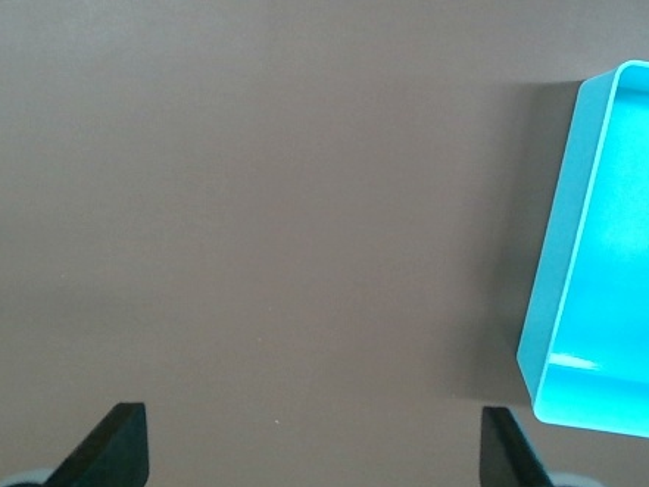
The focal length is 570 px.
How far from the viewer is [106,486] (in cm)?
13.1

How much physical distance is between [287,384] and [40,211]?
0.313m

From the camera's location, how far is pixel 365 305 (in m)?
0.597

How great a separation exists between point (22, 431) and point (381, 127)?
51.5 centimetres

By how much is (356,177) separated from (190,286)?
0.679 feet

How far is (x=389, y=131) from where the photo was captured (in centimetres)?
55.3

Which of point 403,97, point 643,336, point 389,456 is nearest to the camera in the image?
point 403,97

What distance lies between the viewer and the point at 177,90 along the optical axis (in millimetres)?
557

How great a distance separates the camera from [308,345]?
0.611m

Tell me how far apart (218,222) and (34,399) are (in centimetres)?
28.9

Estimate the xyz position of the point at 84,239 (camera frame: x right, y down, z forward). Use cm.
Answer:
(-24.6, -0.5, 59.9)

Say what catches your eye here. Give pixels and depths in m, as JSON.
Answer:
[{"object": "teal bin", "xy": [562, 253], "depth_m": 0.488}]

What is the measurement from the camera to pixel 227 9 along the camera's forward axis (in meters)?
0.536

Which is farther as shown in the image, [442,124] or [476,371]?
[476,371]

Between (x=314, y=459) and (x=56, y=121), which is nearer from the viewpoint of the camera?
(x=56, y=121)

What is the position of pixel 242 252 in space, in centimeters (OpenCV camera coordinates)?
(-8.4, 0.8, 59.2)

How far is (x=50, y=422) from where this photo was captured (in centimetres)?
65.2

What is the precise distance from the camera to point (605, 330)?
583 millimetres
